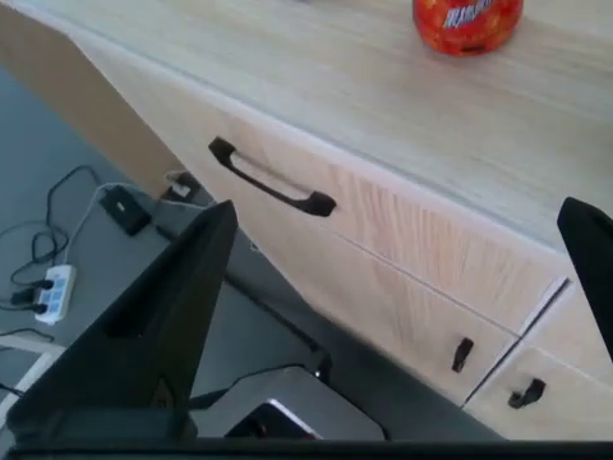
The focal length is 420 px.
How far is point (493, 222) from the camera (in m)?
0.21
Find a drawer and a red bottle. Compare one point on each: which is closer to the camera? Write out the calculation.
Drawer: at (487, 272), depth ≈ 27.1 cm
Red bottle: at (464, 26), depth ≈ 23.7 cm
Depths: 23.7 < 27.1
Answer: red bottle
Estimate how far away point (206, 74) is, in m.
0.29
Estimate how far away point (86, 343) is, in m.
0.07
